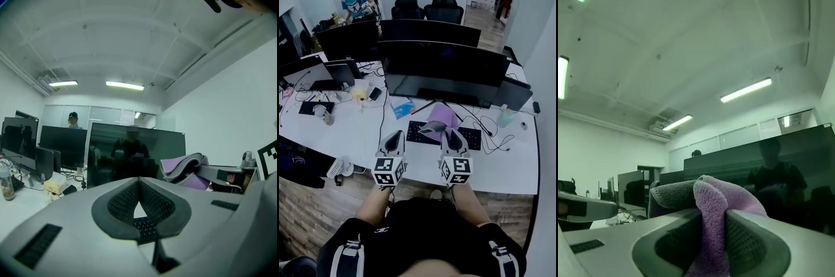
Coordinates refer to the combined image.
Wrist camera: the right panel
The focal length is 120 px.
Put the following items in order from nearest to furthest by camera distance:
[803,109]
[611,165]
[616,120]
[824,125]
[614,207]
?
[614,207]
[824,125]
[803,109]
[611,165]
[616,120]

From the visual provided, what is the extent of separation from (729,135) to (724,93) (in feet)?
4.45

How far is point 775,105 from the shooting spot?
8.841 feet

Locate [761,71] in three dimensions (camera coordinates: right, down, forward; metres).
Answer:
(1.696, -1.870, 2.753)

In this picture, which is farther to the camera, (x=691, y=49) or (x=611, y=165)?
(x=611, y=165)

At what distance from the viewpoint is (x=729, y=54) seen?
2.45 m

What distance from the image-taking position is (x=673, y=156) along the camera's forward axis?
16.174 feet

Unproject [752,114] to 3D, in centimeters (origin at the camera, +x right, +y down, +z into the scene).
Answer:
(153.9, -69.6, 308.6)

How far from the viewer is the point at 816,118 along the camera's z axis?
6.442 feet

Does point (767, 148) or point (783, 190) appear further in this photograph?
point (767, 148)

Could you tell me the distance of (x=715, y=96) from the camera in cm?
390.8

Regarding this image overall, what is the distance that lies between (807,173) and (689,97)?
3.94m

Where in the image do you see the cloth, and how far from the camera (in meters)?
[711,222], 0.084 meters

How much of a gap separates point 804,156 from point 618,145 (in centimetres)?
476.3

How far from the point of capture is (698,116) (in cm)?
436.0

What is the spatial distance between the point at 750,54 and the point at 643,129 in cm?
413.5

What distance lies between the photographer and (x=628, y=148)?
13.612ft

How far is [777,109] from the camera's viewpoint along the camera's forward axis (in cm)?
265.4
